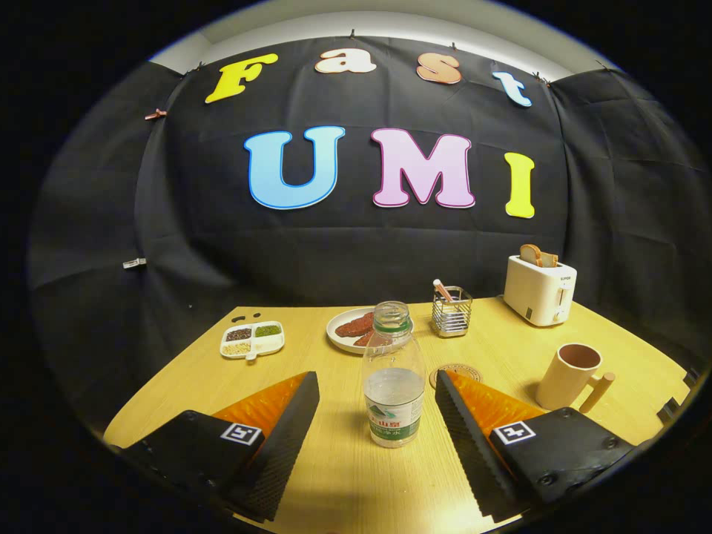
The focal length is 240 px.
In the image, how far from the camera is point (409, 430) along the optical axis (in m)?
0.192

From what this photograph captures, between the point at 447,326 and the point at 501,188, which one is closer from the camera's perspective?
the point at 447,326

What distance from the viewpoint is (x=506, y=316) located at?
52.5 centimetres

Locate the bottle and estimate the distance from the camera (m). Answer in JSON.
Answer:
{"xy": [393, 374], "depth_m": 0.172}

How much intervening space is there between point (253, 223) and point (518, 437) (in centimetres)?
75.8

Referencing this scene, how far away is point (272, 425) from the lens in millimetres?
79

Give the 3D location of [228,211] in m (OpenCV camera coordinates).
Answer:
(-0.403, -0.199, 0.667)

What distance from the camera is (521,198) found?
718 mm

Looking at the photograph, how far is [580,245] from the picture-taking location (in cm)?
74.6

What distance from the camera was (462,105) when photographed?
0.635 metres

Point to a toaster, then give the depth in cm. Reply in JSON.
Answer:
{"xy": [540, 290], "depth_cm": 43.3}

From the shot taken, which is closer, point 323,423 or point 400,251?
point 323,423

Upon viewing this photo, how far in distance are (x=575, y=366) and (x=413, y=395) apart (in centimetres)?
27.1

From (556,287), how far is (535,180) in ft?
1.987

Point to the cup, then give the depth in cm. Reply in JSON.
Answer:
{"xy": [567, 376], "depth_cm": 17.8}

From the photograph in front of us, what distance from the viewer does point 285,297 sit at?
2.410 feet

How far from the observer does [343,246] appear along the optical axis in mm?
694

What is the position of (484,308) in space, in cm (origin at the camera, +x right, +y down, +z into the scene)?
(34.8, 12.7, 58.6)

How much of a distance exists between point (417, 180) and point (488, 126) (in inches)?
17.04

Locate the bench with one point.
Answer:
(317, 475)

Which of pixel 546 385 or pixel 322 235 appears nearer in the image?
pixel 546 385

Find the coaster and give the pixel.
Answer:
[470, 373]
